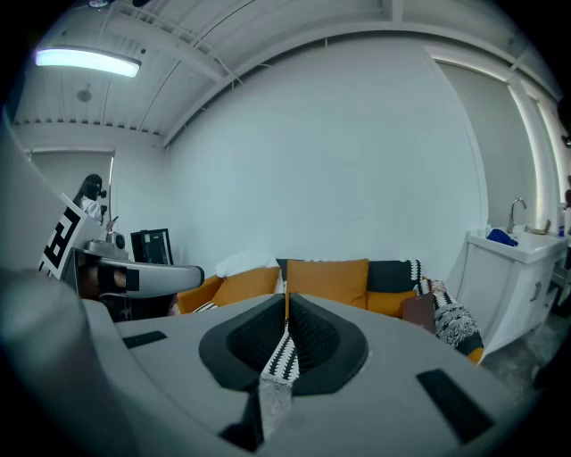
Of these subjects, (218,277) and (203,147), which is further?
(203,147)

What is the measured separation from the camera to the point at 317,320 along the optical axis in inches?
2.76

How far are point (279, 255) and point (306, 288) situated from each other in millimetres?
403

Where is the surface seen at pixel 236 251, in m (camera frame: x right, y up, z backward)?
(-0.509, -0.245, -1.324)

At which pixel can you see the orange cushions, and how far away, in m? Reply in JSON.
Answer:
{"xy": [327, 279], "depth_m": 0.741}

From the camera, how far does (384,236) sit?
75.9 centimetres

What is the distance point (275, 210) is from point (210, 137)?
137.9cm

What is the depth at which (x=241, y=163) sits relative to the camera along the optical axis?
1203 millimetres

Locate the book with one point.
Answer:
(417, 311)

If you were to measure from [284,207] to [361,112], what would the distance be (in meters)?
0.924

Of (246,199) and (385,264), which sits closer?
(385,264)

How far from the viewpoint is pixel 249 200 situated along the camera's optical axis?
3.917 ft

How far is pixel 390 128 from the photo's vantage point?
0.651 meters

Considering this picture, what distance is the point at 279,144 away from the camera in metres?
1.015

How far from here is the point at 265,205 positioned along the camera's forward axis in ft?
3.690

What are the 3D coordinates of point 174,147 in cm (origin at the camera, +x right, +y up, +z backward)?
(-214.0, 152.1, -190.9)

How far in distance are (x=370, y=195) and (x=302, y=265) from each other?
0.645 meters

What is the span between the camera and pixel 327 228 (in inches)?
36.28

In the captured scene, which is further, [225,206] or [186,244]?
[186,244]
